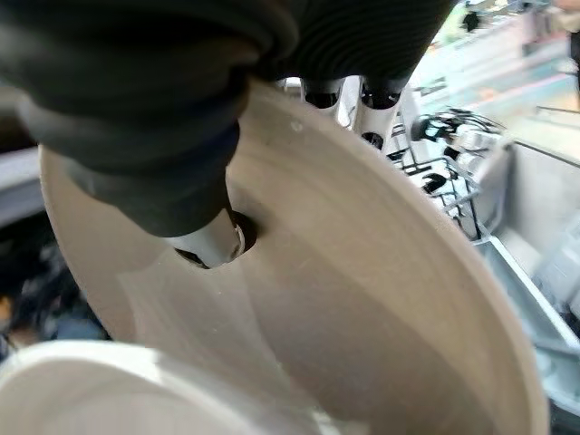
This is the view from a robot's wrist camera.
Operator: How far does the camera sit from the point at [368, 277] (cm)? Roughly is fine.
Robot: 10
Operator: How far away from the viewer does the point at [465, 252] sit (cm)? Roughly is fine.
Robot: 6
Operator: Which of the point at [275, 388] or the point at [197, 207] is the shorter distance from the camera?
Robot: point at [197, 207]
